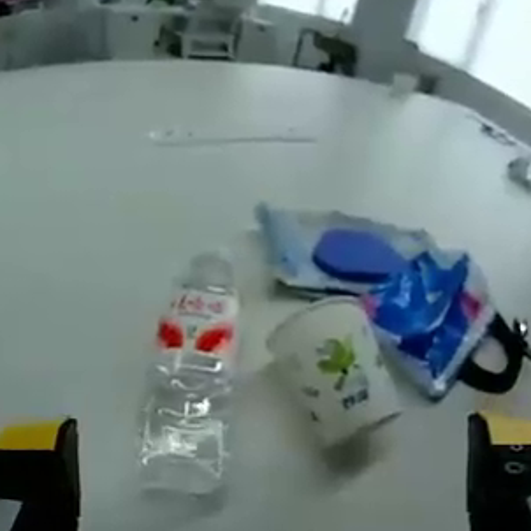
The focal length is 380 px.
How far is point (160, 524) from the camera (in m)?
0.165
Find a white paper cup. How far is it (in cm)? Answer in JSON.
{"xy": [324, 349], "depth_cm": 21.7}
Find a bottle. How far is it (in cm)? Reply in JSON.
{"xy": [196, 334], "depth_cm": 20.6}
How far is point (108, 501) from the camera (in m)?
0.167
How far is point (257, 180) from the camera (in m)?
0.476
